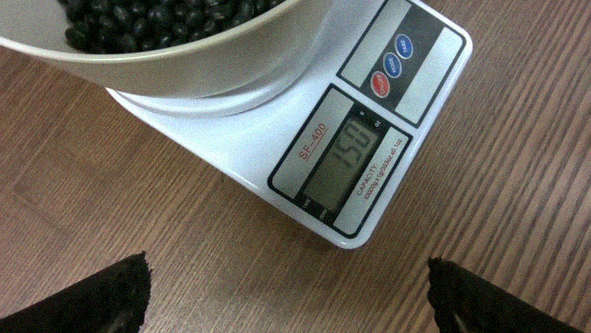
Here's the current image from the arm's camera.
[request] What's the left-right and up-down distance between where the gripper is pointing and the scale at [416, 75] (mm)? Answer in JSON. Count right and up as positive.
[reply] {"right_mm": 71, "up_mm": 44}
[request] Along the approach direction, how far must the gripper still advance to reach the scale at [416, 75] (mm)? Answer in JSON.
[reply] {"answer_mm": 110}
